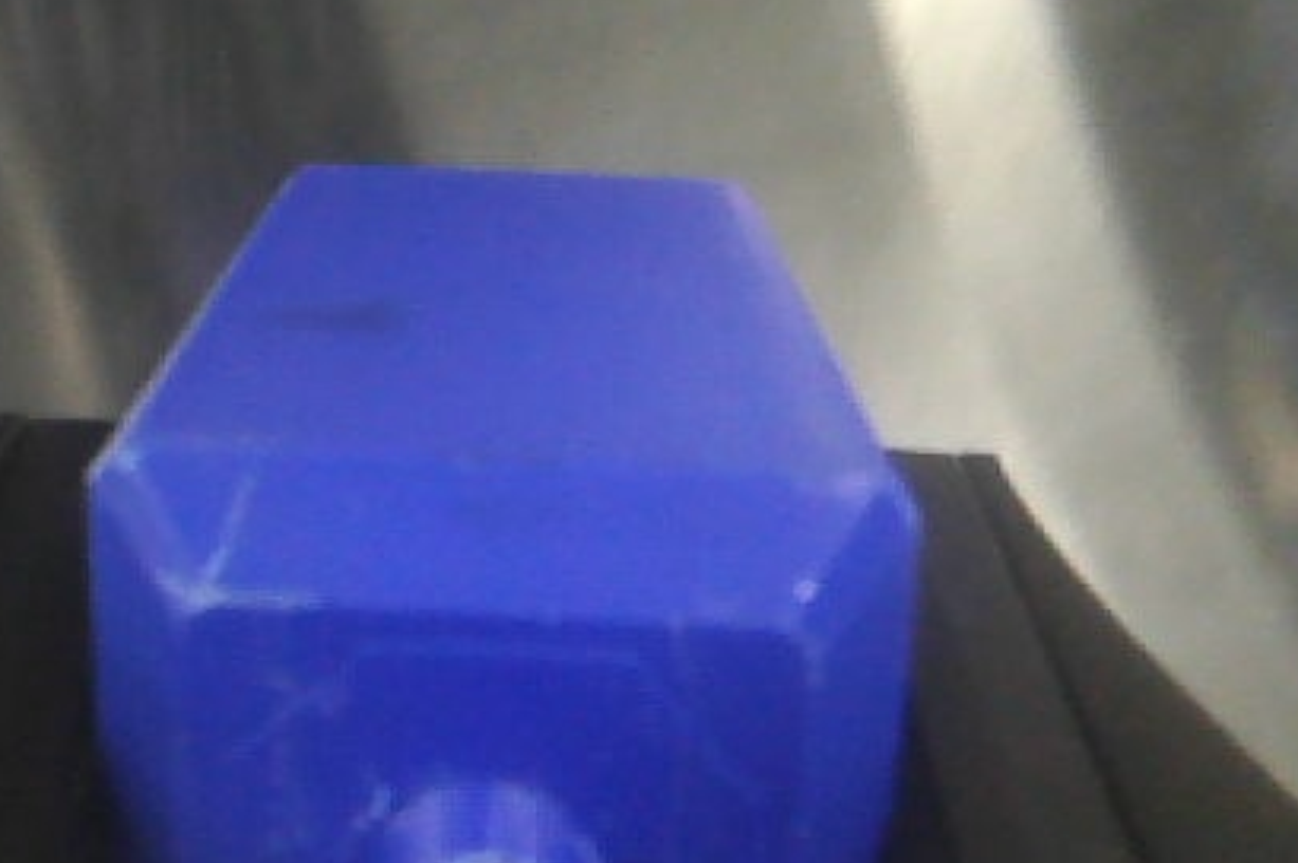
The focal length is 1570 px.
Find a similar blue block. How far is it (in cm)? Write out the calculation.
Position in the image: (503, 518)
Edge pixels: (96, 604), (909, 604)
Size in pixels = 909 − 96 = 813 px
True size ≈ 4.0 cm
Depth = focal length × true size ÷ size in pixels = 1570 × 4.0 ÷ 813 = 7.7 cm
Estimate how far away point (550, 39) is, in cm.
25.8
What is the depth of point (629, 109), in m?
0.258
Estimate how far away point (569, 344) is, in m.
0.095
